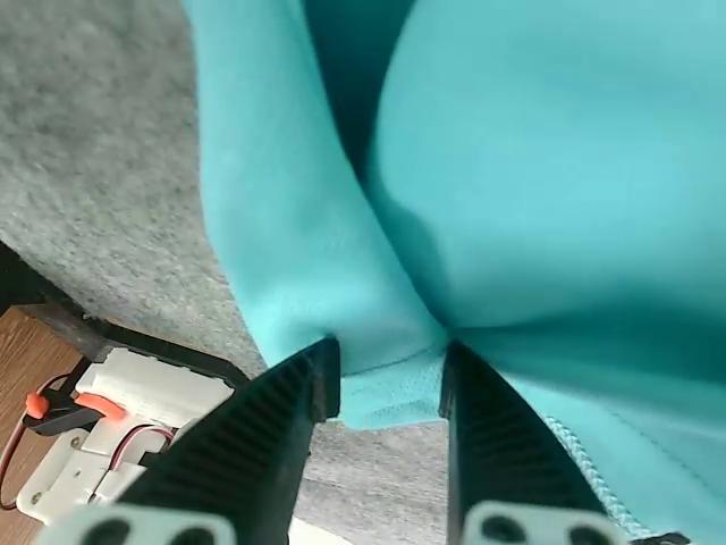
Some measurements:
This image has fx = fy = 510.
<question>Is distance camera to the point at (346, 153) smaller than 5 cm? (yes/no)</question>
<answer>no</answer>
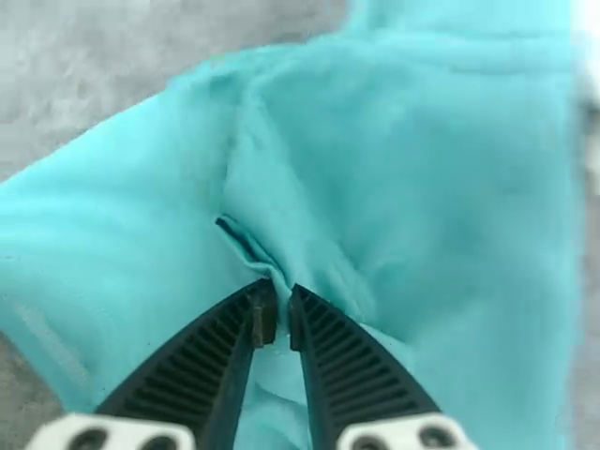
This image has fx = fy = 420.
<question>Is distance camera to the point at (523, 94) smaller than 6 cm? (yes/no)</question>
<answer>no</answer>
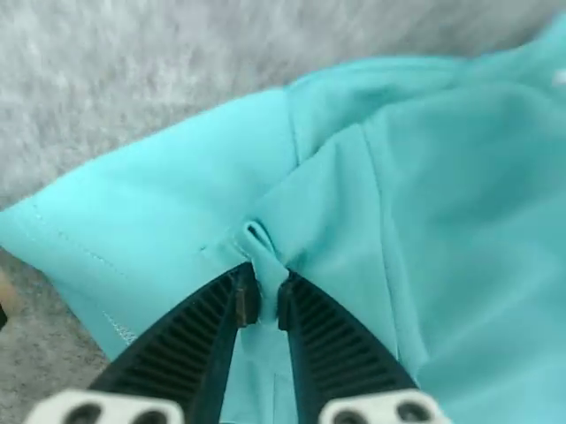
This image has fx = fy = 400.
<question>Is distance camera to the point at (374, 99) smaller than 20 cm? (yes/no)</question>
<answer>yes</answer>
